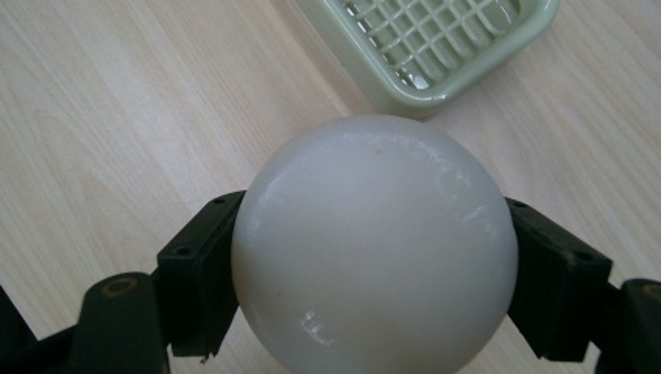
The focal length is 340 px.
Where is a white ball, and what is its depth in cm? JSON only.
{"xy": [374, 243], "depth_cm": 7.0}
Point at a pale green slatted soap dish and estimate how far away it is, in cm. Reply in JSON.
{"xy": [417, 49], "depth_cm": 15.5}
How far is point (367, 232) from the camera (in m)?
0.070
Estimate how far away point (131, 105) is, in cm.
17.5
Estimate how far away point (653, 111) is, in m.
0.169
